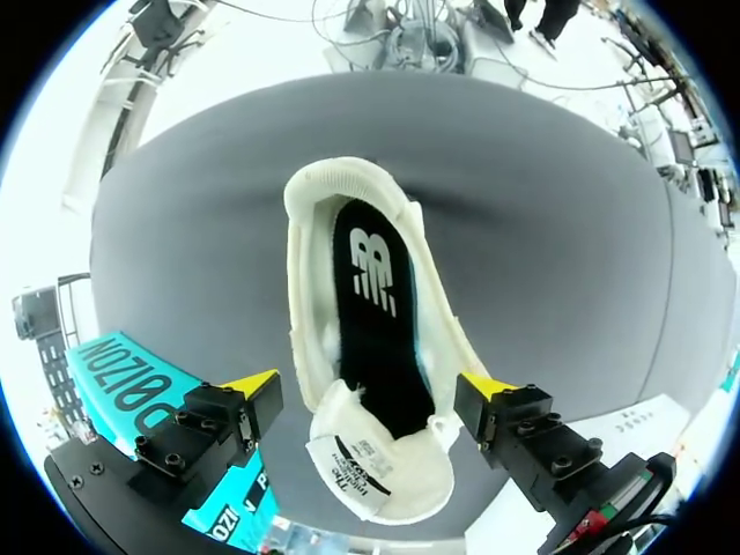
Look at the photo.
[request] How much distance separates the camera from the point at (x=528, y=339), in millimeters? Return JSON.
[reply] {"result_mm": 191}
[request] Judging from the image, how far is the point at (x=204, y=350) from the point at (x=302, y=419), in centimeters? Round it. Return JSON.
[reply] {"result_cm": 15}
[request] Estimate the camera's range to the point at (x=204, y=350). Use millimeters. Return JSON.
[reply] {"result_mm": 247}
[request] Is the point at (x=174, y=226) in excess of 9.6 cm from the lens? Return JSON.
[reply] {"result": true}
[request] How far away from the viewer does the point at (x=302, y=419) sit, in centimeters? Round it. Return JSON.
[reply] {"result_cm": 24}
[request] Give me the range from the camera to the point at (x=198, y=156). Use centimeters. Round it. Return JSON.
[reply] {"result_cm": 22}
